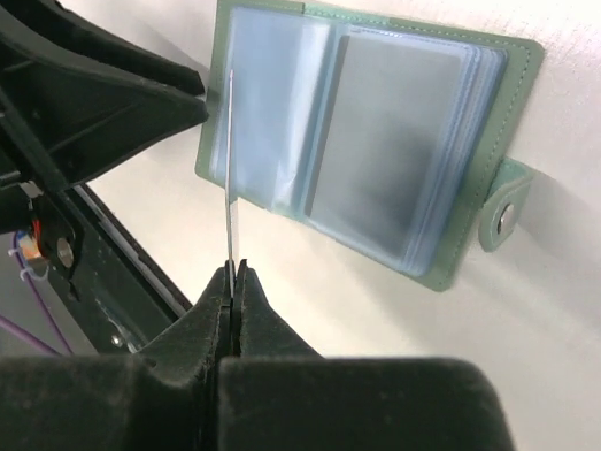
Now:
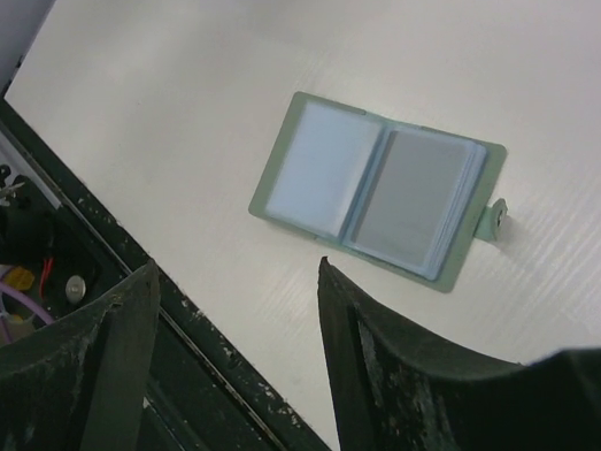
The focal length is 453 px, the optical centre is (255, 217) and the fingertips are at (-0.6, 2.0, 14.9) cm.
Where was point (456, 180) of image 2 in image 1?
[447, 119]
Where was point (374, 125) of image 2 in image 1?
[318, 30]
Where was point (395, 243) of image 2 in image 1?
[361, 221]
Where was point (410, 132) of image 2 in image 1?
[370, 36]
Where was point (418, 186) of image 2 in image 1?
[387, 133]
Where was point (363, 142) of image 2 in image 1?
[306, 60]
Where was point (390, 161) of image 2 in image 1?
[343, 92]
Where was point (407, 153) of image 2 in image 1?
[367, 76]
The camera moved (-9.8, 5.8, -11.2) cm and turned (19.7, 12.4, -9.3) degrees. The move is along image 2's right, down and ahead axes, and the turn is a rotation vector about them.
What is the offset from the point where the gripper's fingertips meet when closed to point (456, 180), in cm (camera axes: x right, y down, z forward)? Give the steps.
In image 1: (447, 119)
Lens distortion: small
Without the rotation = (447, 119) rotated by (-19.7, -12.4, 9.3) degrees = (339, 300)
Shift in y = 300 - 180 = 120 px
Pixels from centre = 300 - 217 = 83 px
Depth = (focal length · move down - pixels from centre · move ahead) / shift = (453 · 5.8 - 83 · (-11.2)) / 120 = (2627.4 - (-929.6)) / 120 = 3557 / 120 = 29.6 cm
Right of the camera = (x - centre x) · depth / focal length = (456 - 255) · 29.6 / 453 = 13.1 cm
Down from the camera = (y - centre y) · depth / focal length = (180 - 217) · 29.6 / 453 = -2.4 cm
Offset = (right, down, depth) - fingertips = (13.1, -2.4, 29.6) - (-0.6, 2.0, 14.9) = (13.7, -4.4, 14.7) cm
Between the fingers? no
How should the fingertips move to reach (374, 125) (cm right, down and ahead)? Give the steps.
In image 1: (318, 30)
Lens distortion: small
Without the rotation = (318, 30) rotated by (-19.7, -12.4, 9.3) degrees = (233, 200)
Shift in x = 233 - 374 = -141 px
Pixels from centre = 233 - 255 = -22 px
Depth = (focal length · move right - pixels from centre · move ahead) / shift = (453 · (-9.8) - (-22) · (-11.2)) / (-141) = (-4439.4 - 246.4) / (-141) = -4685.8 / (-141) = 33.2 cm
Right of the camera = (x - centre x) · depth / focal length = (374 - 255) · 33.2 / 453 = 8.7 cm
Down from the camera = (y - centre y) · depth / focal length = (125 - 217) · 33.2 / 453 = -6.7 cm
Offset = (right, down, depth) - fingertips = (8.7, -6.7, 33.2) - (-0.6, 2.0, 14.9) = (9.3, -8.7, 18.3) cm
Between the fingers? no
